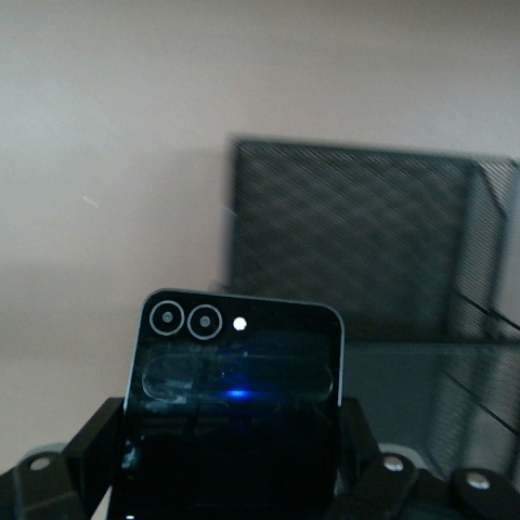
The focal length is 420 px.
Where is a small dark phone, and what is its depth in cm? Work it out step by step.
Position in the image: (230, 436)
Endpoints: (125, 403), (338, 422)
Span in the image = √((338 - 125)² + (422 - 403)²) = 214 px
Actual span ≈ 7.1 cm
Depth = focal length · actual span / span in the image = 420 · 7.1 / 214 = 13.9 cm
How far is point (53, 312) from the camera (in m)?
0.407
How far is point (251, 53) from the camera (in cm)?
38.0
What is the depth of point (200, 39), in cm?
37.3
